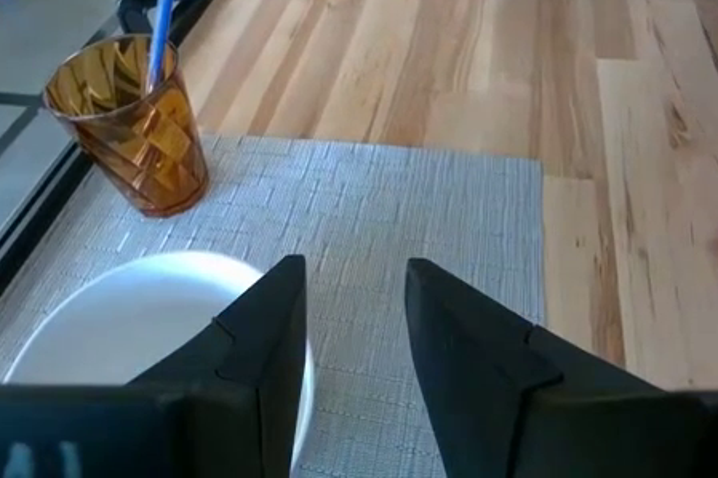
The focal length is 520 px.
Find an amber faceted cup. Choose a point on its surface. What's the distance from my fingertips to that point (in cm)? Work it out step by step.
Where the fingertips would meet: at (365, 285), depth ≈ 11.0 cm
Amber faceted cup: at (130, 125), depth ≈ 32.7 cm
Ahead = object depth - fingertip depth = 32.7 - 11.0 = 21.7 cm
Right of the fingertips ≈ -12.8 cm
Down from the fingertips ≈ -6.3 cm
Total distance = sqrt(ahead^2 + right^2 + down^2) = sqrt(21.7^2 + (-12.8)^2 + (-6.3)^2) = 26.0 cm
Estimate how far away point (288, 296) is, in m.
0.08
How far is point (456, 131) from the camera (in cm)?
42.6
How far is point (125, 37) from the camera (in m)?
0.37
